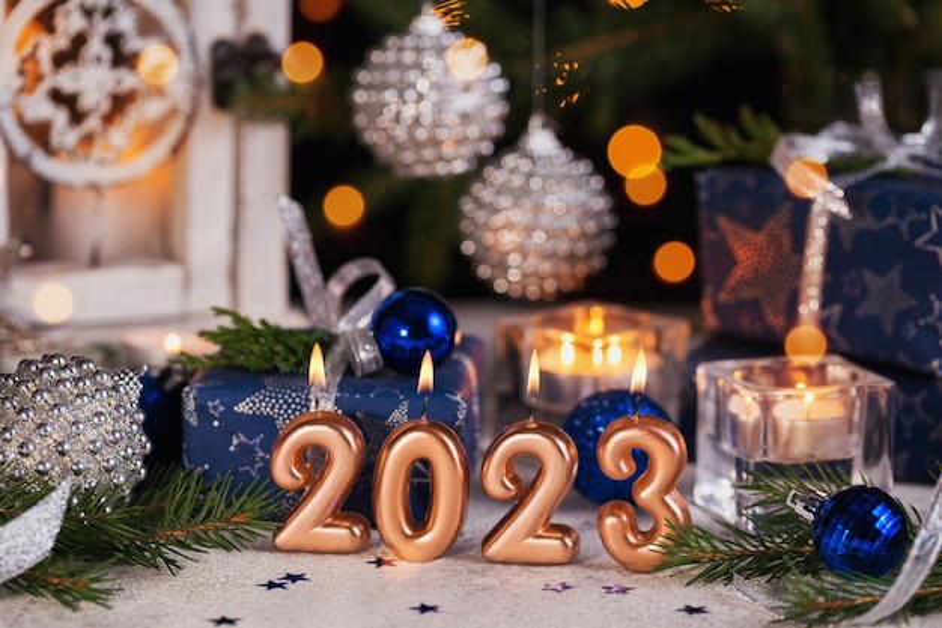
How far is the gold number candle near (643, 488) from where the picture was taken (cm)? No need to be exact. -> 75
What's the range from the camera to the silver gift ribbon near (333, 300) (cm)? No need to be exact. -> 87
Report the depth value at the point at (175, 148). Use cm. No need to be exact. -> 97
